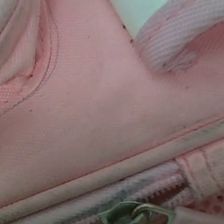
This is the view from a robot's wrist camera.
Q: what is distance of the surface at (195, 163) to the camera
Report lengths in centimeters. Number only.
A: 8.9
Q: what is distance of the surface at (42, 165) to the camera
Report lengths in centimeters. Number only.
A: 9.7
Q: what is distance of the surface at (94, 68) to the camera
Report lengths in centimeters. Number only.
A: 9.9
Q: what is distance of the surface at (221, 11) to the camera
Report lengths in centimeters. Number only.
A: 7.9
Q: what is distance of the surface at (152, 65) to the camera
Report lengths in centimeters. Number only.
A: 9.0
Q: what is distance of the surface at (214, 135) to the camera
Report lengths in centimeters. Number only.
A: 8.9
